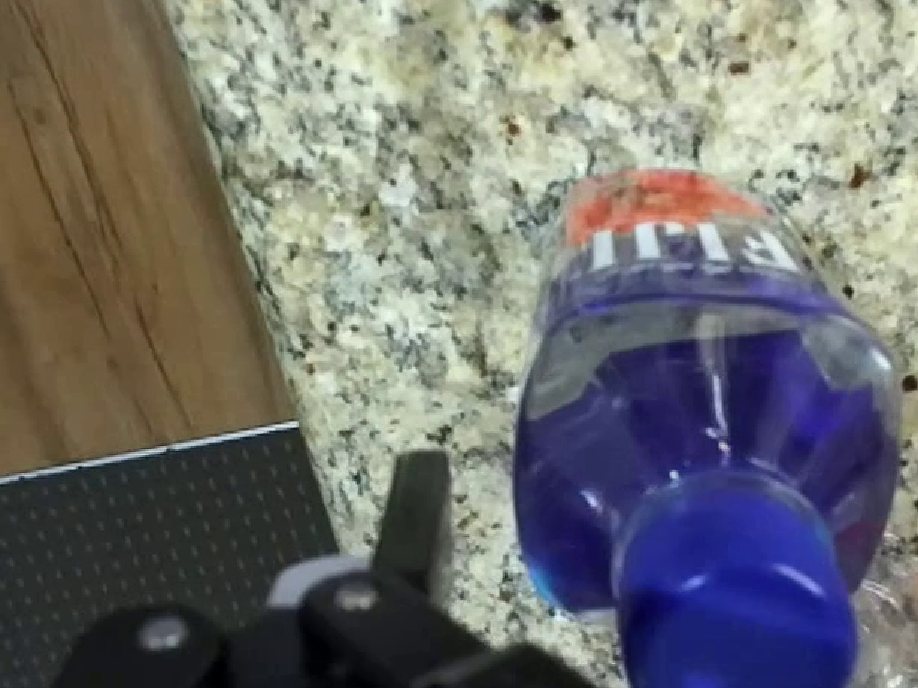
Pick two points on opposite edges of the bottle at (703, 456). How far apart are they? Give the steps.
Real span ≈ 6.1 cm
Opposite edges: (519, 422), (893, 492)
Span in pixels = sqrt((893 - 519)^2 + (492 - 422)^2) = 380 px
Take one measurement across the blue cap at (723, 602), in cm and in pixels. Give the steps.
Real span ≈ 2.8 cm
Opposite edges: (619, 617), (845, 585)
Span in pixels = sqrt((845 - 619)^2 + (617 - 585)^2) = 228 px
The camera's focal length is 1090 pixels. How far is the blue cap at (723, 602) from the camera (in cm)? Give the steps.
Depth = focal length * real span / span in pixels = 1090 * 2.8 / 228 = 13.4 cm
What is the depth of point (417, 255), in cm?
30.5
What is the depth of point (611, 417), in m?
0.163
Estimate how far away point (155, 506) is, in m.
1.305
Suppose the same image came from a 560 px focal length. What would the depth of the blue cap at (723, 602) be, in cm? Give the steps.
Depth = focal length * real span / span in pixels = 560 * 2.8 / 228 = 6.9 cm
